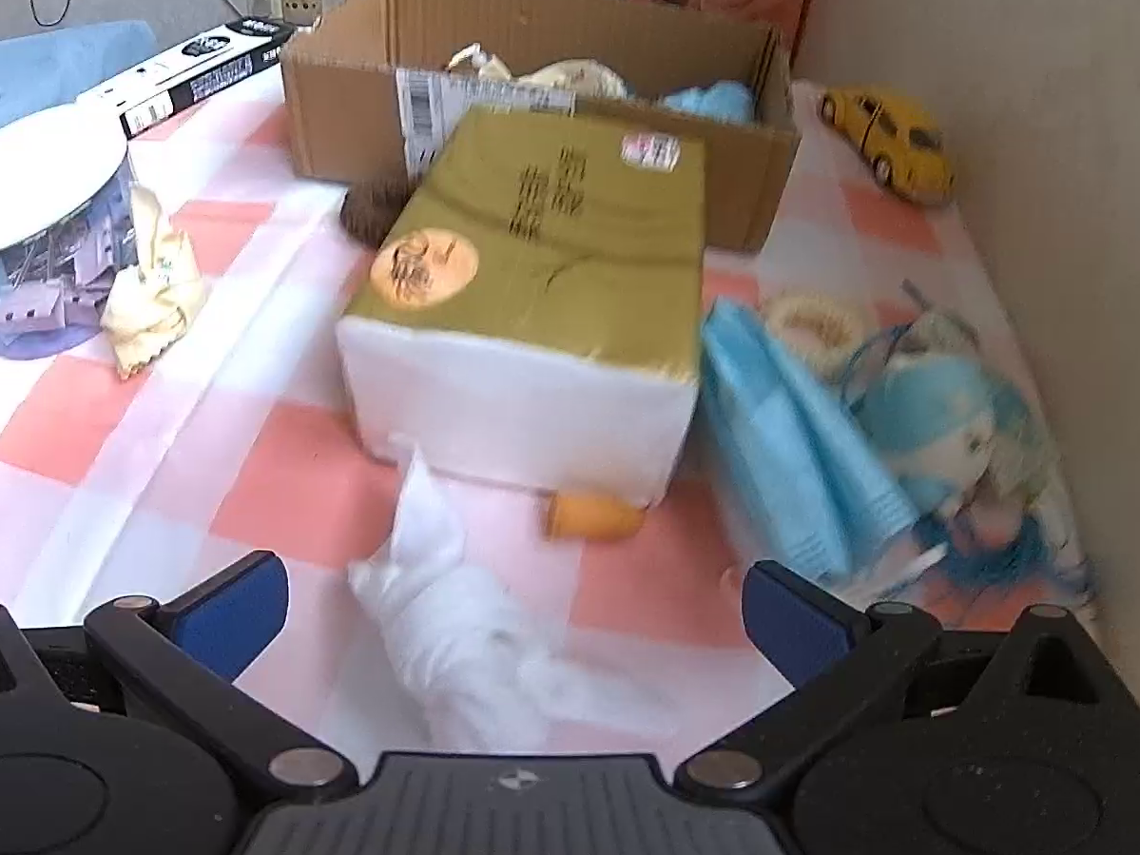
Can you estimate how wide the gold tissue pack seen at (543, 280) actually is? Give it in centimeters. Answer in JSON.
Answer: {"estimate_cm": 9.3}
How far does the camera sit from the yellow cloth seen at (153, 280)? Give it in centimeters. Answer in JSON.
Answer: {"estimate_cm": 24.6}
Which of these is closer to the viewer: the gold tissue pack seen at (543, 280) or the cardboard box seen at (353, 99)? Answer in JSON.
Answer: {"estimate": "gold tissue pack"}
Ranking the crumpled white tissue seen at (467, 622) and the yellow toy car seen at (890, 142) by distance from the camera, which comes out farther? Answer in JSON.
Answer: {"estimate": "yellow toy car"}
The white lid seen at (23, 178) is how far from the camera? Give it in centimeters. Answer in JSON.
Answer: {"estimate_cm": 22.3}
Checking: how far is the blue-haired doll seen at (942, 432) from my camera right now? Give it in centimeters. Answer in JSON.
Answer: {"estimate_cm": 19.2}
